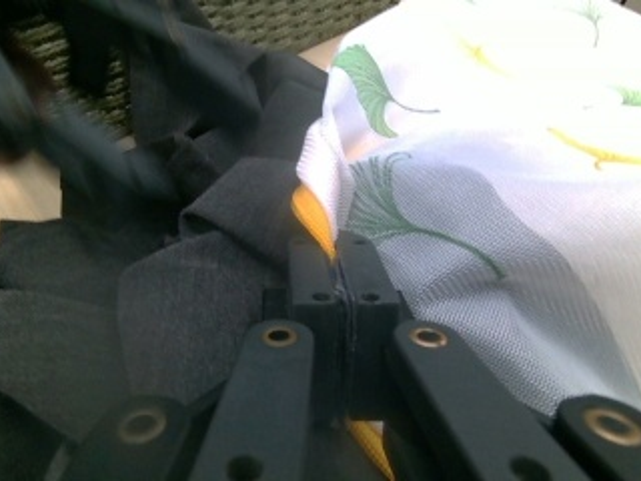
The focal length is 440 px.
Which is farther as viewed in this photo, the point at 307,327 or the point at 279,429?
the point at 307,327

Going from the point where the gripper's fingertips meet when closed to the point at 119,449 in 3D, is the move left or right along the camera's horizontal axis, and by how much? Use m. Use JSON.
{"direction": "left", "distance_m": 0.024}

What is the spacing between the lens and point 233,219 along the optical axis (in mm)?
118

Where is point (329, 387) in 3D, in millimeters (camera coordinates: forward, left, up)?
(82, -2, -27)

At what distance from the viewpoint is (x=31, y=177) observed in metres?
0.295

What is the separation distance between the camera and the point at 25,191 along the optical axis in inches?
11.24

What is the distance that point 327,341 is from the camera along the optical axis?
0.080 m

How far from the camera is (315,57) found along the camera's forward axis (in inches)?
15.69

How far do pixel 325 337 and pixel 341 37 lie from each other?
15.89 inches

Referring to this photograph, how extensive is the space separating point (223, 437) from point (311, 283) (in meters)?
0.039

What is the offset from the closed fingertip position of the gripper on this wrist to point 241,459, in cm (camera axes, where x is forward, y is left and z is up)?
(-6.5, 0.9, -1.8)

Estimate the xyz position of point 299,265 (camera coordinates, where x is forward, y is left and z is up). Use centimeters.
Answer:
(9.1, 0.5, -0.5)

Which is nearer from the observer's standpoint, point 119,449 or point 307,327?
point 119,449

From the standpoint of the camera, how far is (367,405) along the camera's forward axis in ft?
0.263

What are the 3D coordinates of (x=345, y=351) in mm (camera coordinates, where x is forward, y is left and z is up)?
(82, -5, -21)

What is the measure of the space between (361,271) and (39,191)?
284 millimetres

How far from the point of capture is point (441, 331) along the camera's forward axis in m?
0.073

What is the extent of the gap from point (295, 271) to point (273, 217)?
35 millimetres

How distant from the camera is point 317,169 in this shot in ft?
0.379

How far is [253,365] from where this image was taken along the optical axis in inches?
2.46

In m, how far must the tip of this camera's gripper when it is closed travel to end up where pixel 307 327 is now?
0.042

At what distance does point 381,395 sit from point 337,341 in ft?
0.041
